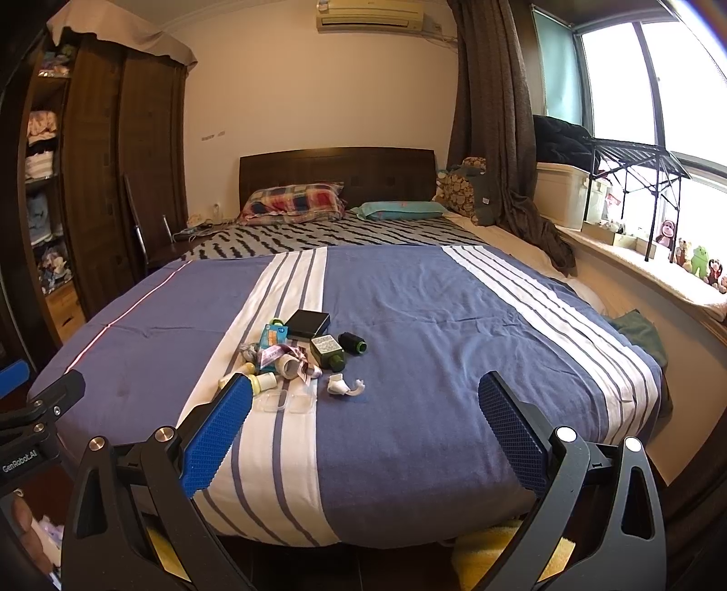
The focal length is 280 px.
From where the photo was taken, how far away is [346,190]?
1922 mm

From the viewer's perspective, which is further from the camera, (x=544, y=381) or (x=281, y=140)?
(x=281, y=140)

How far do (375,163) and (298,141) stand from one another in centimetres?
61.2

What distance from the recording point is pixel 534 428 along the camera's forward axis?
0.068 m

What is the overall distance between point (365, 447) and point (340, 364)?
0.465ft

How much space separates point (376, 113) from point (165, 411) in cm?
216.1

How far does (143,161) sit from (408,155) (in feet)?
6.299

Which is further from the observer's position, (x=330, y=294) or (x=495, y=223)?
(x=495, y=223)

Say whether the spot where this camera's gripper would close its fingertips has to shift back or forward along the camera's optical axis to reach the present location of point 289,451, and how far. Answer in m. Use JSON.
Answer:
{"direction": "forward", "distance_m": 0.154}

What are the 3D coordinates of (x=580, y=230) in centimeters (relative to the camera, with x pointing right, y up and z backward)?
(106.9, 33.7, -104.1)

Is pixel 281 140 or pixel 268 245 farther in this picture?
pixel 281 140

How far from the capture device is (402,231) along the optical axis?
1.385 m

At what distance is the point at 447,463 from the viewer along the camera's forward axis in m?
0.276

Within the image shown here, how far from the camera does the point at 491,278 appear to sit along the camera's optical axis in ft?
2.540

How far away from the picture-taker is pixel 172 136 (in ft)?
5.142

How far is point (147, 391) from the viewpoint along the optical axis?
1.137ft

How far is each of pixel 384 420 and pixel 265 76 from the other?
237.3 centimetres

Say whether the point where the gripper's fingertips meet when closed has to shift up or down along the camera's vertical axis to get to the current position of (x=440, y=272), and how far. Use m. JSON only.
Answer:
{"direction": "up", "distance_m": 0.119}

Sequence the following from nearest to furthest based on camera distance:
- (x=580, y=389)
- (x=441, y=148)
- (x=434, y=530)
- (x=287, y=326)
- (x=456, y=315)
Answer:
(x=434, y=530) < (x=580, y=389) < (x=287, y=326) < (x=456, y=315) < (x=441, y=148)

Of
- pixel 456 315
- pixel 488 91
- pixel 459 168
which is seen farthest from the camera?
pixel 459 168

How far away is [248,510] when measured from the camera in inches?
10.04

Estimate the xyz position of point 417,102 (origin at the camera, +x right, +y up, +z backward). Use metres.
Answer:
(0.422, 1.505, -1.724)

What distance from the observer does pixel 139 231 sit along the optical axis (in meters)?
1.268

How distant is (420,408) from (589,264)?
1058mm

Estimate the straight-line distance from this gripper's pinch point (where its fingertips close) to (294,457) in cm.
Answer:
22.2

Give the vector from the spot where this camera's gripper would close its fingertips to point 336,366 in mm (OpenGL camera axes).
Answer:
(-40, -63, -277)

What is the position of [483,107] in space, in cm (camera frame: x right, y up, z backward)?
(75.5, 119.1, -132.5)
